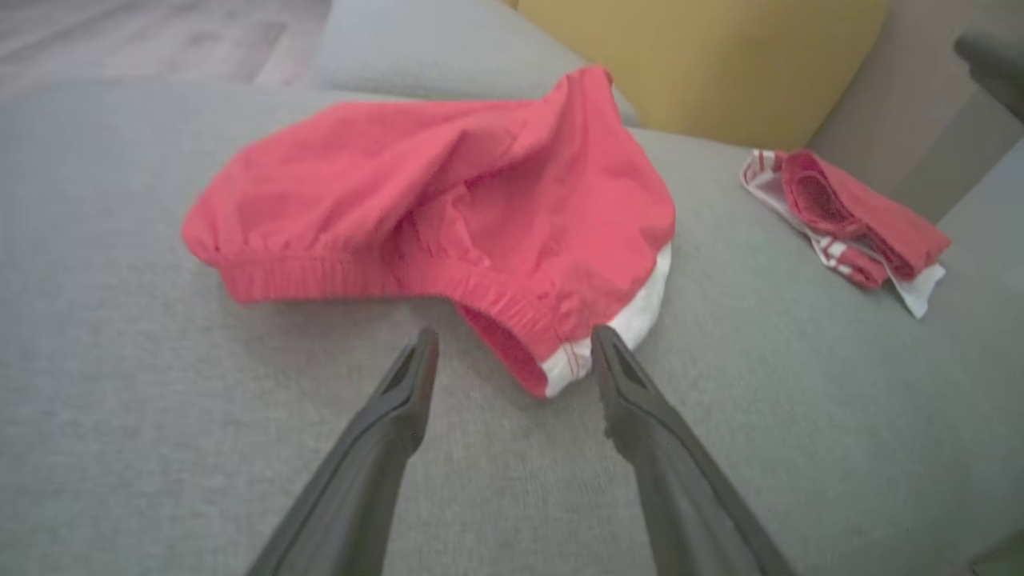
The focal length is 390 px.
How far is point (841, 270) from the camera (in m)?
0.30
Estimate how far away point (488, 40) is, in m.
0.71
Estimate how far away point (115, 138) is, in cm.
24.2
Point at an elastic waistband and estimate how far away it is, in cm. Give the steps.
Position in the image: (351, 277)
Edges: (248, 262), (554, 320)
Apparent size = √((554 - 248)² + (320 - 262)²) = 311 px
Actual size ≈ 11.4 cm
Depth = focal length · actual size / apparent size = 390 · 11.4 / 311 = 14.3 cm
